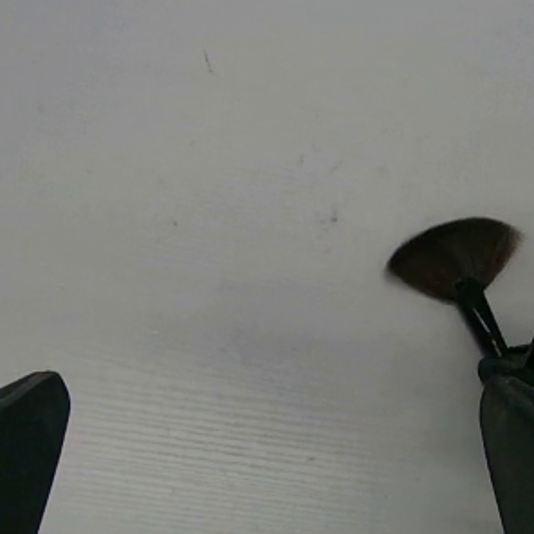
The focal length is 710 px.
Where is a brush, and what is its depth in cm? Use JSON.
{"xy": [448, 262], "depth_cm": 42.1}
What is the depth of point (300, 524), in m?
0.369
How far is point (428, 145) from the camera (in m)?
0.453
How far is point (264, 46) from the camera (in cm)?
46.1
